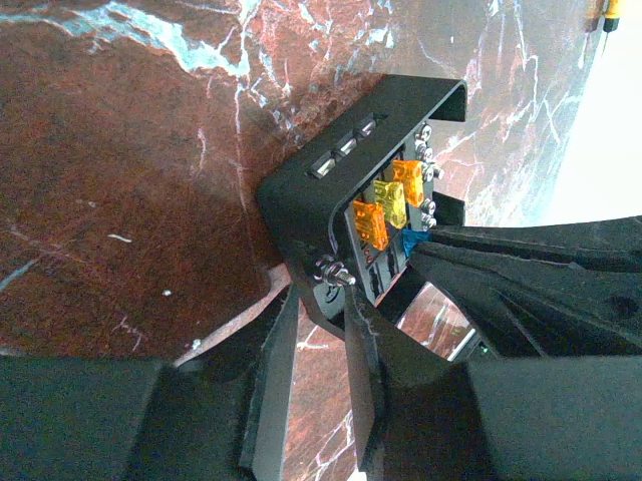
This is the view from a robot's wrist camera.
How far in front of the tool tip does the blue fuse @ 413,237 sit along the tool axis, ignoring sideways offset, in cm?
Around 2.6 centimetres forward.
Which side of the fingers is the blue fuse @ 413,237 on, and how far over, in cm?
Should be 4.5 centimetres to the right.
